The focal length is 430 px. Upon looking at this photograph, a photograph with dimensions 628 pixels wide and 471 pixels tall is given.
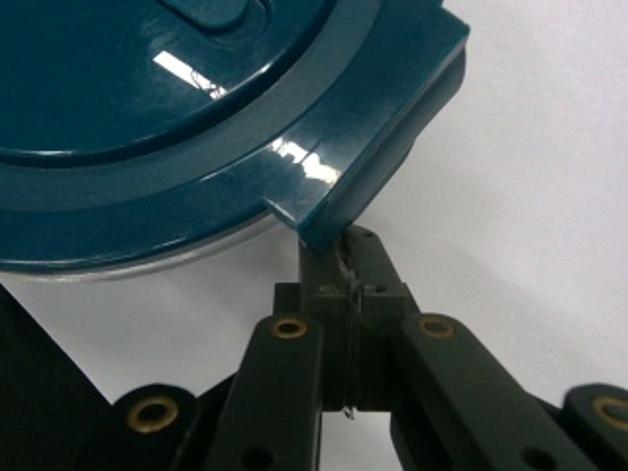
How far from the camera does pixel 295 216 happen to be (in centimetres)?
7.4

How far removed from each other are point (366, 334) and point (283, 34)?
2.24 inches

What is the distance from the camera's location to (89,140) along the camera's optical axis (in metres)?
0.08

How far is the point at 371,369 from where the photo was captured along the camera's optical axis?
7.6 cm

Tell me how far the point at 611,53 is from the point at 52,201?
18.4 centimetres

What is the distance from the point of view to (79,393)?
15.3cm

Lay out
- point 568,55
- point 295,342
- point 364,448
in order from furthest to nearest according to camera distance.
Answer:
point 568,55
point 364,448
point 295,342

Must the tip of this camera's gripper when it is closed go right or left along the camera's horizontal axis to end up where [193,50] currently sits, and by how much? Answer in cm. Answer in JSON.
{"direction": "left", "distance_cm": 2.8}

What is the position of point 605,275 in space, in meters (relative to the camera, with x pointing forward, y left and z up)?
(0.137, -0.092, -0.013)

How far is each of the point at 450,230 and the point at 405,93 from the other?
0.08m

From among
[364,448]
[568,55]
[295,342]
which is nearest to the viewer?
[295,342]

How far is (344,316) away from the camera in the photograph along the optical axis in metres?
0.08

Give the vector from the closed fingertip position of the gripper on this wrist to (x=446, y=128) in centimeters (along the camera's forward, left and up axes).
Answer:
(3.9, -4.2, 4.4)

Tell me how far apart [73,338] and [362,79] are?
130mm

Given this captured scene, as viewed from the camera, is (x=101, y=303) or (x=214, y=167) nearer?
(x=214, y=167)

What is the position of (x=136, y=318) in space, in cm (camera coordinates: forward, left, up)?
(14.3, 6.1, -2.8)

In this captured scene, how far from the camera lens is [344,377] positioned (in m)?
0.08

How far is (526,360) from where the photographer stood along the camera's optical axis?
132 millimetres

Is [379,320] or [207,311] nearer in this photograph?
[379,320]

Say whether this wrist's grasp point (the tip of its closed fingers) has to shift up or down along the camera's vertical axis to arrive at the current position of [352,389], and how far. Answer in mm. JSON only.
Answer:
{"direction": "down", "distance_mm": 21}

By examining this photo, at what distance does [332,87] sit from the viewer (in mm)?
78

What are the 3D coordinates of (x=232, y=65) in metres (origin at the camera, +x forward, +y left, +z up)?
(0.078, 0.015, 0.031)

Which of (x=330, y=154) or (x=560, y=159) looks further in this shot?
(x=560, y=159)

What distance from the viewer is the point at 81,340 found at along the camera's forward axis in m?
0.14

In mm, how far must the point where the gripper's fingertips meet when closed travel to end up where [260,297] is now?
43

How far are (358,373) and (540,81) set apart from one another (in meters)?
0.13
